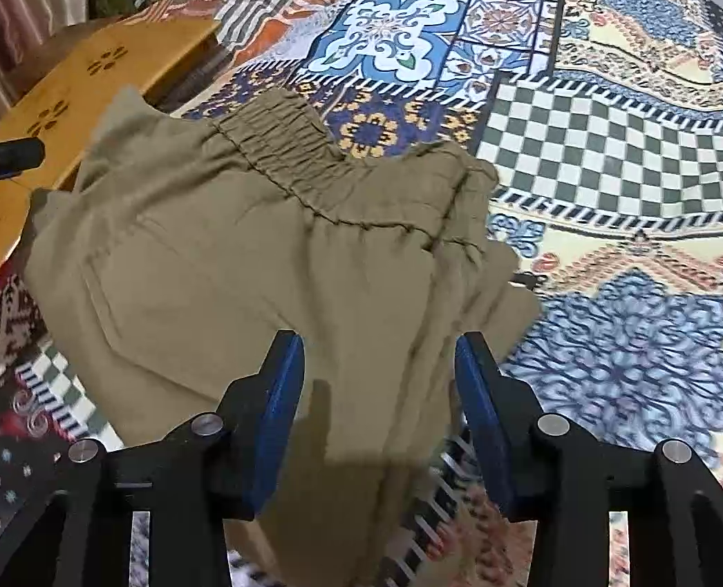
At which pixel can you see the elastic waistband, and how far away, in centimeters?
[285, 143], 21.7 centimeters

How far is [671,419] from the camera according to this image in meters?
0.126

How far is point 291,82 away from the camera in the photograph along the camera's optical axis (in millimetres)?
336

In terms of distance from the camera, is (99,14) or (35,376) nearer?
(35,376)

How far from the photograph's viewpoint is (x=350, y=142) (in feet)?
0.945

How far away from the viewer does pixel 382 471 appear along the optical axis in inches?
5.43

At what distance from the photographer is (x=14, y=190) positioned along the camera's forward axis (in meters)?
0.381

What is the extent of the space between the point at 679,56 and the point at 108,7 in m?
1.631

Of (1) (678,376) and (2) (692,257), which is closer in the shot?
(1) (678,376)

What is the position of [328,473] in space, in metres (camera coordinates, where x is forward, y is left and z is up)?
(0.137, 0.011, -0.062)

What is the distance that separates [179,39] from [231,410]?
0.611 metres

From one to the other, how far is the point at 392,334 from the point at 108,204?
0.547ft

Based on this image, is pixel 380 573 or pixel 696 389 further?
pixel 380 573

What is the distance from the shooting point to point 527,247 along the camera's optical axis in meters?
0.241

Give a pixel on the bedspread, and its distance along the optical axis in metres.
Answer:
(665, 212), 0.215 metres

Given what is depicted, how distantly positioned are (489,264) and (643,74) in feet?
0.791

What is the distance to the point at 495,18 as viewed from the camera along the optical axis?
0.301 meters

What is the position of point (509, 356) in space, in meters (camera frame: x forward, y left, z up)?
(0.193, -0.070, -0.031)

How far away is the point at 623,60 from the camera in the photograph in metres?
0.257
